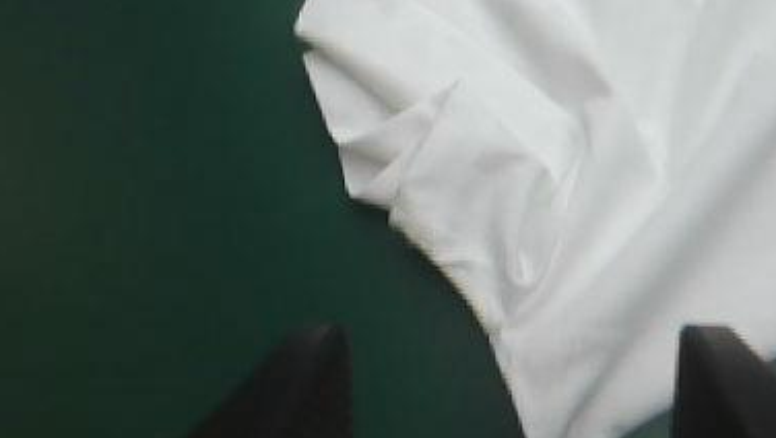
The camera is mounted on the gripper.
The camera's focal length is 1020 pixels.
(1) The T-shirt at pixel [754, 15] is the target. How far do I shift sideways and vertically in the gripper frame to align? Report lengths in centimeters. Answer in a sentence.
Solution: In gripper coordinates, pointing the fingers straight at the T-shirt at pixel [754, 15] calls for a shift of 10.7 cm right and 3.8 cm down.
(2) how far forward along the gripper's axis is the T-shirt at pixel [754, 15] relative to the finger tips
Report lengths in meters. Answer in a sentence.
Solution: Depth-wise, along the approach, the T-shirt at pixel [754, 15] lies in front of the fingers by 0.326 m.
